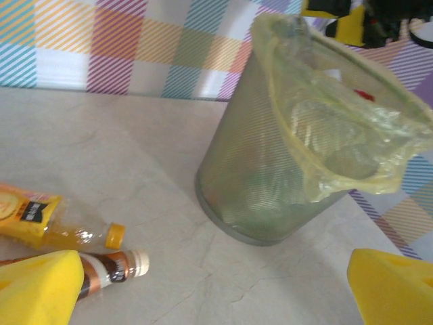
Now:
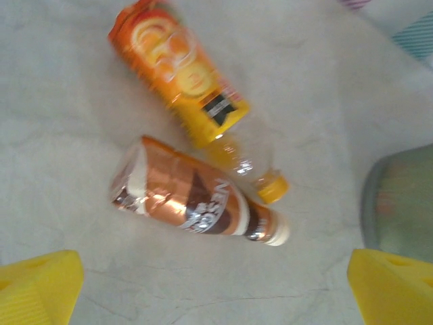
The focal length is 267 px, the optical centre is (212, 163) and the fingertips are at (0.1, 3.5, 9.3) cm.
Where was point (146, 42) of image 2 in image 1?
out of view
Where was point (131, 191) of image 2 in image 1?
out of view
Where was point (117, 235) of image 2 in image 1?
out of view
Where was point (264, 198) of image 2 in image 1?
[113, 246]
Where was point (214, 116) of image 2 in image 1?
[32, 218]
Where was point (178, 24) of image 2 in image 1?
out of view
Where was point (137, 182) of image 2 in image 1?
out of view
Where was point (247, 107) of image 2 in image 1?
[57, 199]
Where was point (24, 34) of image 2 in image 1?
out of view
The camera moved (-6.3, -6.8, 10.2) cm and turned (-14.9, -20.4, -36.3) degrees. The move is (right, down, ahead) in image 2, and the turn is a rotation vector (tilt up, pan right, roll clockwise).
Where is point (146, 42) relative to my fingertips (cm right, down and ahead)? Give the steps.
Same point in image 1: out of view, so can't triangulate
Depth ≈ 20.6 cm
Right of the camera = (x - centre x) × depth / focal length = (146 - 212) × 20.6 / 267 = -5.1 cm
Down from the camera = (y - centre y) × depth / focal length = (42 - 163) × 20.6 / 267 = -9.3 cm
From the fingertips = (right, down, depth) - fingertips = (-5.1, -9.3, 20.6) - (0.1, 3.5, 9.3) = (-5.2, -12.8, 11.3) cm
Would the fingertips close on that exact spot? no
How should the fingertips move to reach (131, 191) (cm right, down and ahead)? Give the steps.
Same point in image 1: out of view, so can't triangulate
Depth ≈ 17.7 cm
Right of the camera = (x - centre x) × depth / focal length = (131 - 212) × 17.7 / 267 = -5.4 cm
Down from the camera = (y - centre y) × depth / focal length = (191 - 163) × 17.7 / 267 = 1.9 cm
From the fingertips = (right, down, depth) - fingertips = (-5.4, 1.9, 17.7) - (0.1, 3.5, 9.3) = (-5.5, -1.6, 8.4) cm
Would the fingertips close on that exact spot? no
